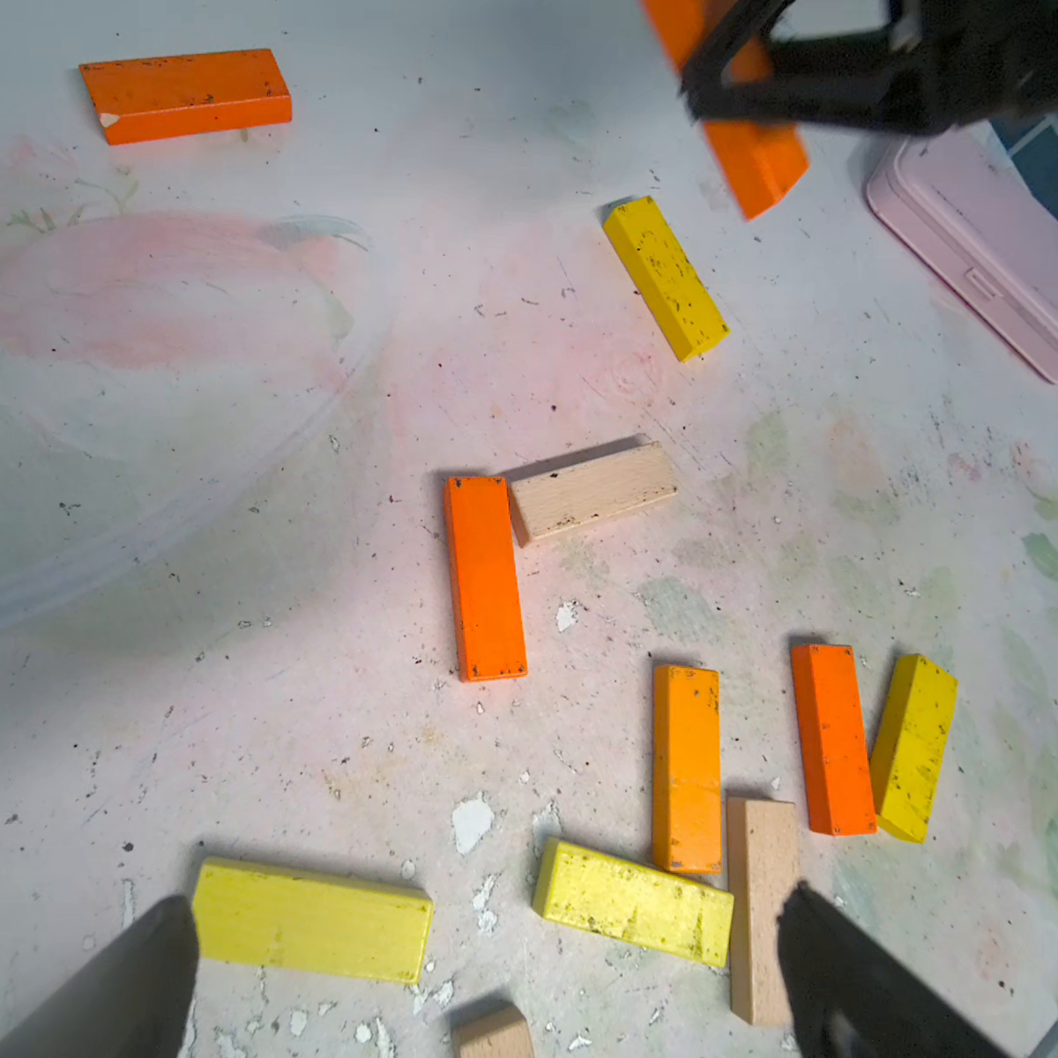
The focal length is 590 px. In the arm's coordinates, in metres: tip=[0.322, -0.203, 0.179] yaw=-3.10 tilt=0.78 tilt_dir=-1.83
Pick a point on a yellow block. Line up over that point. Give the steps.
Yellow block: pixel (272, 916)
Spot straight below the gripper: (376, 795)
Gap right in the image ≈ -0.038 m
Gap up in the image ≈ -0.038 m
Image right, in the arm's axes = (cos(yaw), sin(yaw)) = (cos(-3.10), sin(-3.10)) = (-0.999, -0.042)
Image up, in the arm's axes = (-sin(yaw), cos(yaw)) = (0.042, -0.999)
Move = gap right × image right + gap up × image up = -0.038 × (-0.999, -0.042) + (-0.038) × (0.042, -0.999) = (0.036, 0.040) m
Target = tip + move = (0.322, -0.203) + (0.036, 0.040) = (0.358, -0.163) m
Length of the move = √(0.036² + 0.040²) = 0.054 m
Lined up before moving (within 0.02 m)? 0.054 ≥ 0.02, so no
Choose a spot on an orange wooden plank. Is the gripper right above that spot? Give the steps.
Orange wooden plank: pixel (825, 670)
Spot straight below the gripper: (376, 795)
Gap right in the image ≈ 0.226 m
Gap up in the image ≈ 0.052 m
Image right, in the arm's axes = (cos(yaw), sin(yaw)) = (cos(-3.10), sin(-3.10)) = (-0.999, -0.042)
Image up, in the arm's axes = (-sin(yaw), cos(yaw)) = (0.042, -0.999)
Move = gap right × image right + gap up × image up = 0.226 × (-0.999, -0.042) + 0.052 × (0.042, -0.999) = (-0.224, -0.061) m
Target = tip + move = (0.322, -0.203) + (-0.224, -0.061) = (0.098, -0.264) m
Length of the move = √((-0.224)² + (-0.061)²) = 0.232 m
Lined up (within 0.02 m)? 0.232 ≥ 0.02, so no
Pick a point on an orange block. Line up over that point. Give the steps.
Orange block: pixel (226, 90)
Spot straight below the gripper: (376, 795)
Gap right in the image ≈ -0.089 m
Gap up in the image ≈ 0.302 m
Image right, in the arm's axes = (cos(yaw), sin(yaw)) = (cos(-3.10), sin(-3.10)) = (-0.999, -0.042)
Image up, in the arm's axes = (-sin(yaw), cos(yaw)) = (0.042, -0.999)
Move = gap right × image right + gap up × image up = -0.089 × (-0.999, -0.042) + 0.302 × (0.042, -0.999) = (0.102, -0.298) m
Target = tip + move = (0.322, -0.203) + (0.102, -0.298) = (0.424, -0.501) m
Length of the move = √(0.102² + (-0.298)²) = 0.315 m
Lined up before moving (within 0.02 m)? 0.315 ≥ 0.02, so no
